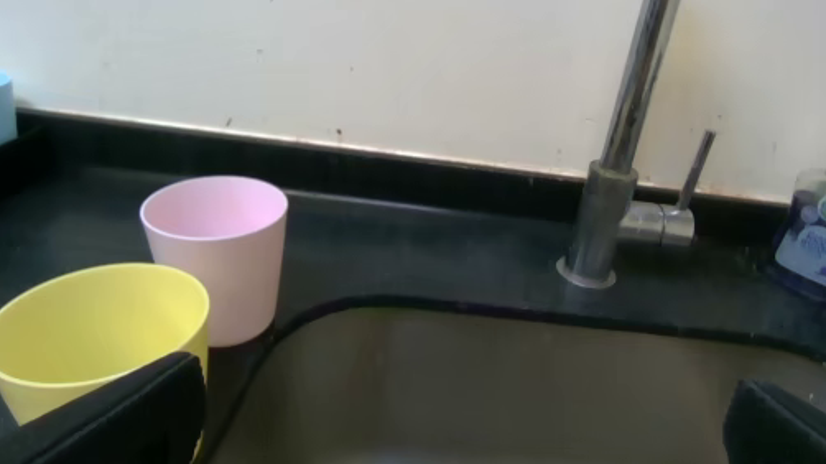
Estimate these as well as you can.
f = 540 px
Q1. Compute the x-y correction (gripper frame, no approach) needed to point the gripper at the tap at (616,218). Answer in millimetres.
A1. 110 millimetres right, then 130 millimetres down.

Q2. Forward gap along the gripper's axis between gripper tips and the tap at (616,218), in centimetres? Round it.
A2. Roughly 29 centimetres.

